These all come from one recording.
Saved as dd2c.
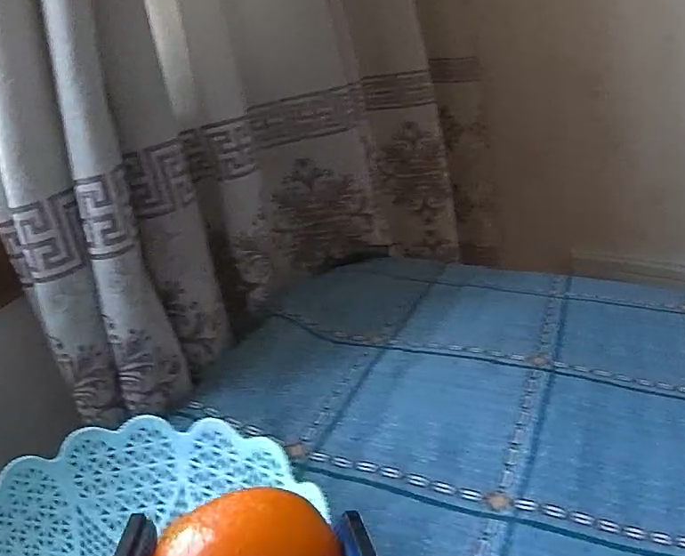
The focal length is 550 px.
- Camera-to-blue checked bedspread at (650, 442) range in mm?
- about 288 millimetres
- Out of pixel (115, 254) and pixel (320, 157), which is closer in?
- pixel (115, 254)
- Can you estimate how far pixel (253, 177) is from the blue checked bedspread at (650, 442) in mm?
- about 362 millimetres
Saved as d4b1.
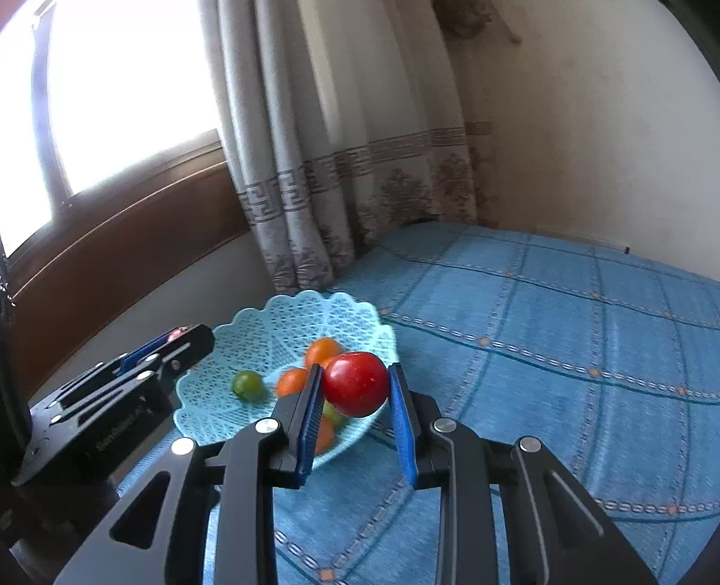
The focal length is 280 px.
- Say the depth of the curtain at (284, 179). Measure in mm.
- about 301 millimetres
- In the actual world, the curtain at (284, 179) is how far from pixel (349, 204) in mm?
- about 177 millimetres
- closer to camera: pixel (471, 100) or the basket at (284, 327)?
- the basket at (284, 327)
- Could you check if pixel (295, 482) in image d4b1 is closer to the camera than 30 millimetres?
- nope
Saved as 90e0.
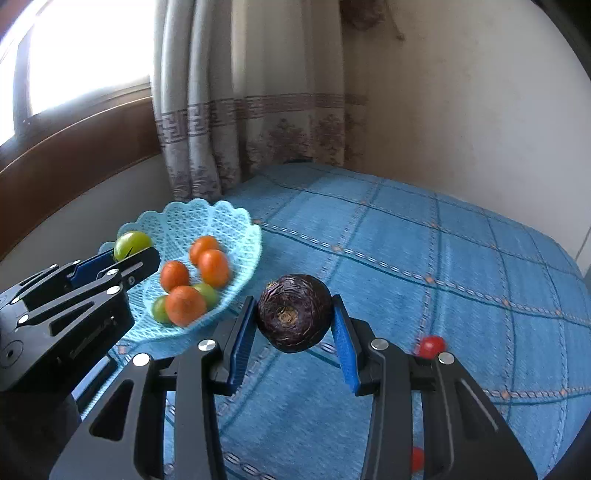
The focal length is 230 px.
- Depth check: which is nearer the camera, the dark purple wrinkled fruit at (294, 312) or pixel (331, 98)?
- the dark purple wrinkled fruit at (294, 312)
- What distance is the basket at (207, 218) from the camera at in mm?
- about 299 millimetres
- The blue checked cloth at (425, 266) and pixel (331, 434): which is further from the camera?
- the blue checked cloth at (425, 266)
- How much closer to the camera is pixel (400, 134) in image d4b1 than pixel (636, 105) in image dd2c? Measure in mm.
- 404 millimetres
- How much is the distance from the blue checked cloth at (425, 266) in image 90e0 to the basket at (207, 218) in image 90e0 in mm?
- about 300 millimetres
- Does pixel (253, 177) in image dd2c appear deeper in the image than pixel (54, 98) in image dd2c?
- yep
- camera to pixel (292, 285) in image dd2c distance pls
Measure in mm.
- about 521 millimetres
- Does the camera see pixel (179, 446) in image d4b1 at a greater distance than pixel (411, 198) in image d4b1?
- nope
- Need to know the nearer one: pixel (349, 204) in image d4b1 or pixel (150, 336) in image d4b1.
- pixel (150, 336) in image d4b1
